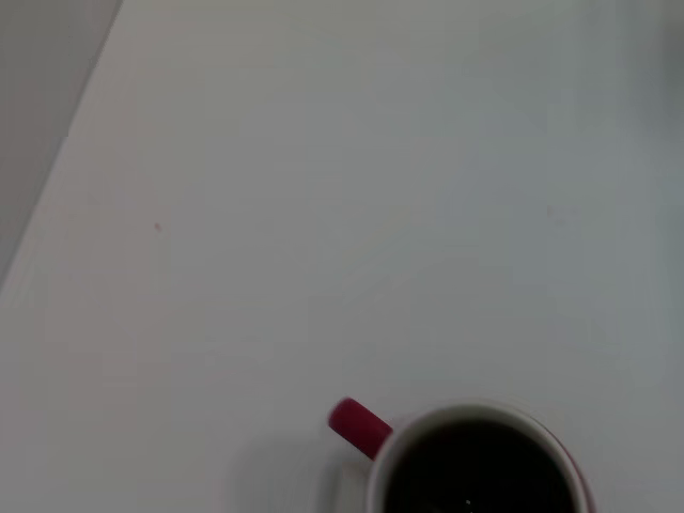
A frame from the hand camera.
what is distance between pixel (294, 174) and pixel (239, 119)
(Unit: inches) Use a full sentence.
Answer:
Pixel (239, 119) lies at a distance from pixel (294, 174) of about 2.9in.
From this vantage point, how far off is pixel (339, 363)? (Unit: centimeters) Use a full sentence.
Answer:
Pixel (339, 363) appears at a camera distance of 37.7cm.
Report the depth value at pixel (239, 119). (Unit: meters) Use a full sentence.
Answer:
Pixel (239, 119) appears at a camera distance of 0.486m.
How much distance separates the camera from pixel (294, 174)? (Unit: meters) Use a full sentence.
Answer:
In this image, the depth of pixel (294, 174) is roughly 0.448m.
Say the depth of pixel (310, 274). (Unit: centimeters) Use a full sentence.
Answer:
The camera is separated from pixel (310, 274) by 40.9cm.
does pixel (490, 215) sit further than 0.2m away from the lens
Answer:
yes
